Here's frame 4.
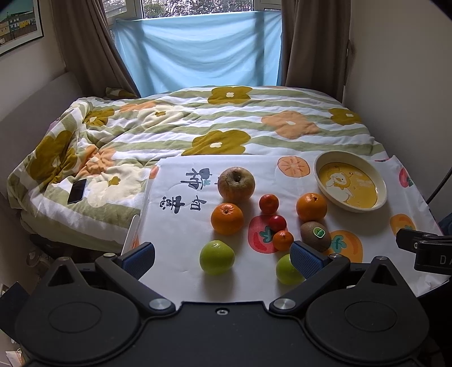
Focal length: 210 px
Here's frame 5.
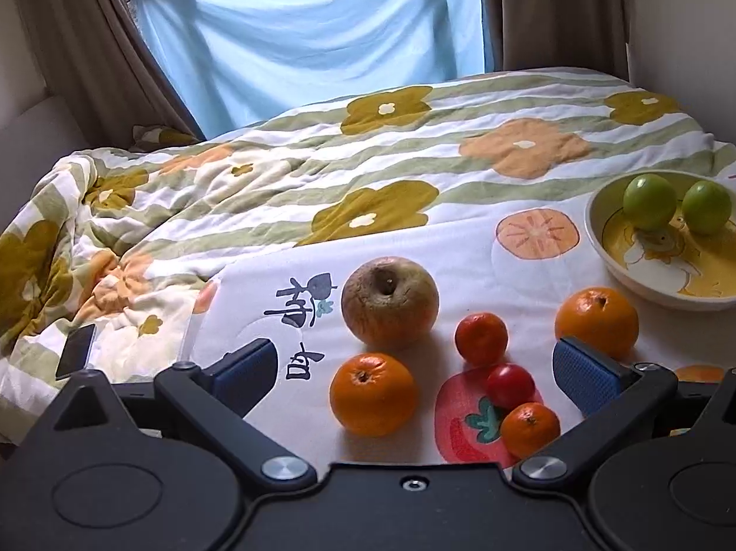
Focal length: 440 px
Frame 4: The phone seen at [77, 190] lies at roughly 74.6 centimeters from the camera.
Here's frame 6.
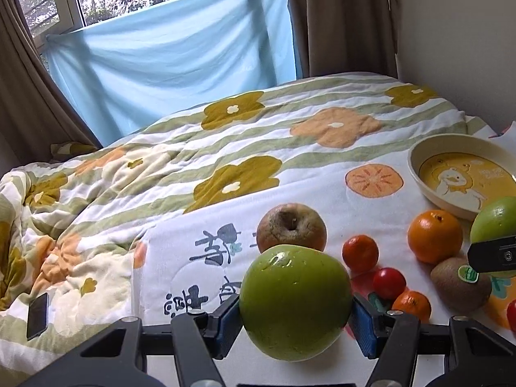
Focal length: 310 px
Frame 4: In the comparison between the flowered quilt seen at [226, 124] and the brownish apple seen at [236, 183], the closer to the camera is the brownish apple.
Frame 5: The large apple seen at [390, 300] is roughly 7.3 centimeters across.
